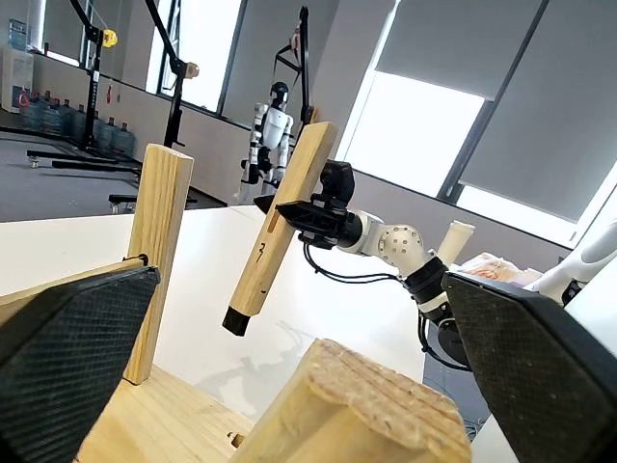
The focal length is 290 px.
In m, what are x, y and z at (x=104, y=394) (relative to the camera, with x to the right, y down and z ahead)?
(-0.050, 0.035, 0.072)

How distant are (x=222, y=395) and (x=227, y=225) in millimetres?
552

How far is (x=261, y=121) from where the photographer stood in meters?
2.036

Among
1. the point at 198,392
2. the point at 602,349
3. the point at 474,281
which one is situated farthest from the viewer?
the point at 198,392

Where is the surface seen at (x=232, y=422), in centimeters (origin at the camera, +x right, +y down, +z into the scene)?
(-7.0, 15.7, 27.2)

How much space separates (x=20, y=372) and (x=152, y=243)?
0.199m

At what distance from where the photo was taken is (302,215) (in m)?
0.306

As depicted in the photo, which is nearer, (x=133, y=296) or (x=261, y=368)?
(x=133, y=296)

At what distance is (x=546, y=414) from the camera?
0.195 ft

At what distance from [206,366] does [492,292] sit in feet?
1.177

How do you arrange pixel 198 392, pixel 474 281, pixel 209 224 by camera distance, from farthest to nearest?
pixel 209 224
pixel 198 392
pixel 474 281

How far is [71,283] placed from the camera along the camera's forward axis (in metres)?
0.065

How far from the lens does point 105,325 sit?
7.1cm

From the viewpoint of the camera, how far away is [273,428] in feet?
0.325

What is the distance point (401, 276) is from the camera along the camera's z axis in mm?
421

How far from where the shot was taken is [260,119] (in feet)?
6.667

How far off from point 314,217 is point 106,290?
0.838ft

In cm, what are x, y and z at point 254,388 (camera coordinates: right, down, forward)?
(-6.5, 16.4, 35.5)

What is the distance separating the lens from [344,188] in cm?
35.2

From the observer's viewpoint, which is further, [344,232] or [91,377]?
[344,232]

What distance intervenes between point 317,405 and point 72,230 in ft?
1.992

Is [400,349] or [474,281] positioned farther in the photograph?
[400,349]

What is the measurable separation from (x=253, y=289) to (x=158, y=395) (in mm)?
127
